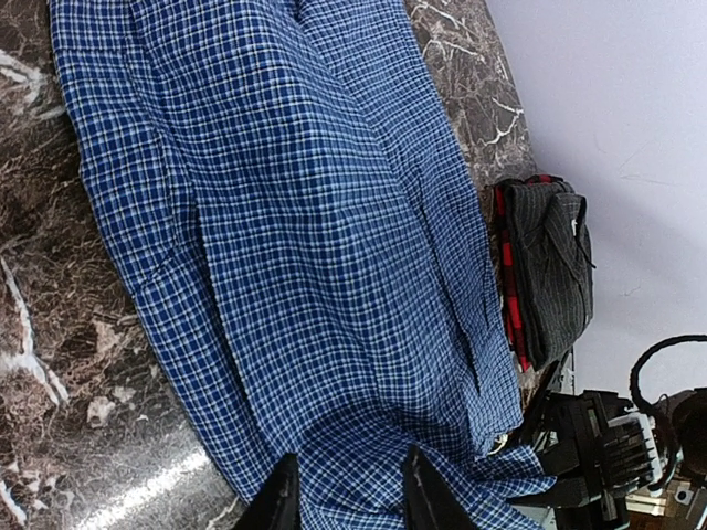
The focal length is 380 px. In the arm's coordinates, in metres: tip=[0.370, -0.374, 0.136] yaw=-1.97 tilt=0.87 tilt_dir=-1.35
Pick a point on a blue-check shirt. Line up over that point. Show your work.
Blue-check shirt: pixel (299, 243)
Where the gripper would land: (205, 390)
Error right in the picture ≈ 0.048 m
Error up in the picture ≈ 0.070 m
Picture right, in the arm's axes = (cos(yaw), sin(yaw)) = (cos(-1.97), sin(-1.97)) = (-0.389, -0.921)
Picture up, in the arm's axes = (-sin(yaw), cos(yaw)) = (0.921, -0.389)
Move = error right × picture right + error up × picture up = 0.048 × (-0.389, -0.921) + 0.070 × (0.921, -0.389) = (0.046, -0.071) m
Goal = tip + move = (0.370, -0.374) + (0.046, -0.071) = (0.416, -0.445) m
Distance to move = √(0.046² + (-0.071)²) = 0.085 m
Lined up before the move (within 0.02 m)? 0.085 ≥ 0.02, so no
